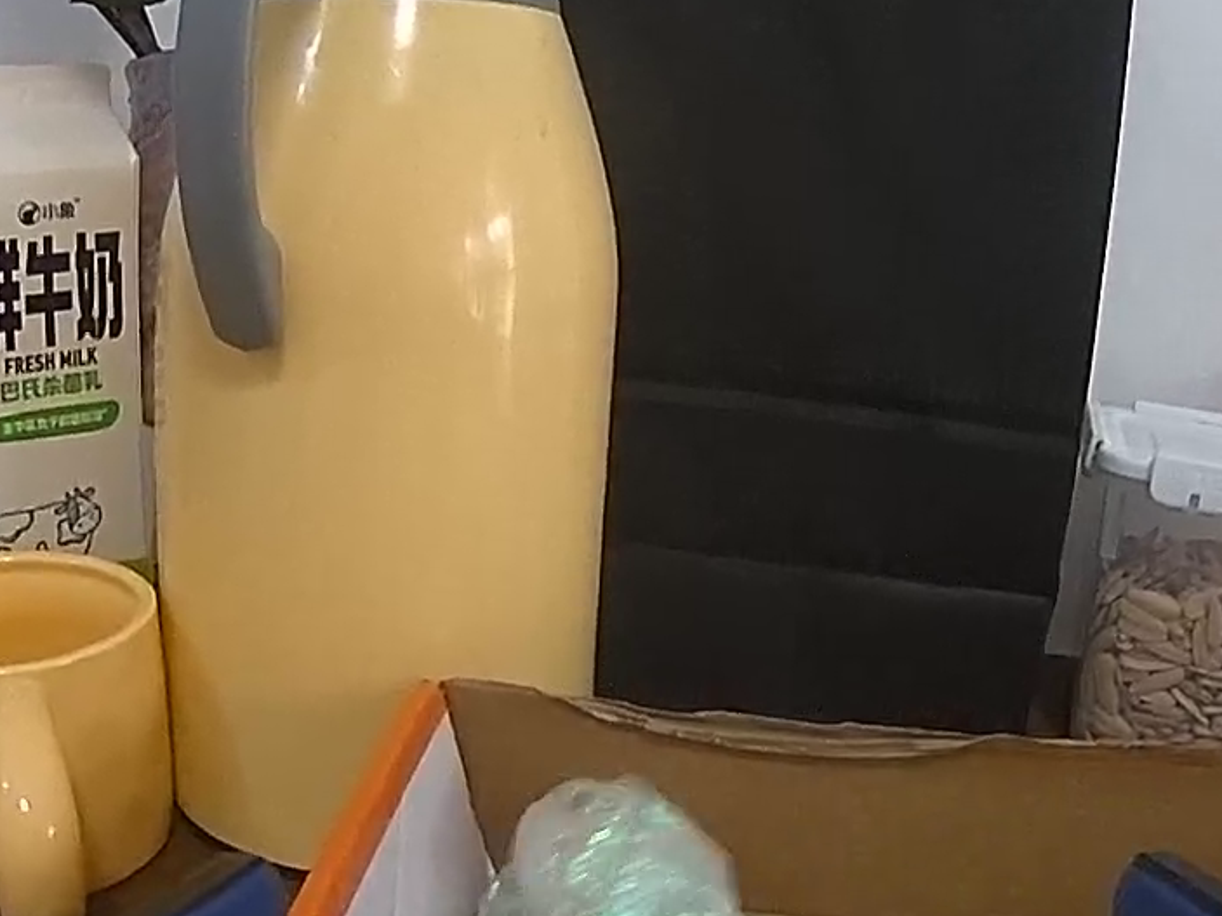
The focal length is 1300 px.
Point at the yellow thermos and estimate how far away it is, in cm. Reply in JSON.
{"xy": [383, 358], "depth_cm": 32.4}
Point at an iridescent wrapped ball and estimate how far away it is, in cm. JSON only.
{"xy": [609, 915], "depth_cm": 28.9}
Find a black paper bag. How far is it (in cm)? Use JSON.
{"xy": [852, 289], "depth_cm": 45.8}
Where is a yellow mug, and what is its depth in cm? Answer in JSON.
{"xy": [9, 723], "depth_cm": 29.0}
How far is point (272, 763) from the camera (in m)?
0.35
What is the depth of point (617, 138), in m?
0.46
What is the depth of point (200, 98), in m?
0.27
